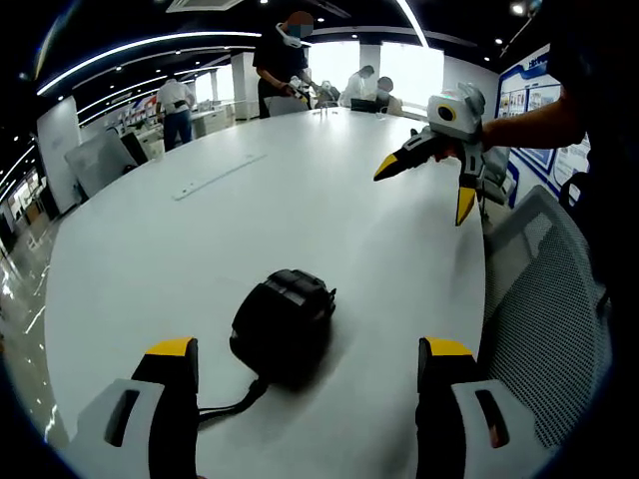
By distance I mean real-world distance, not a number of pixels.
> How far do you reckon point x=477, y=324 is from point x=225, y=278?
12.6 in
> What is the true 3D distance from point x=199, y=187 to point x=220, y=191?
2.9 in
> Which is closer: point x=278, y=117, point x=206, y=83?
point x=278, y=117
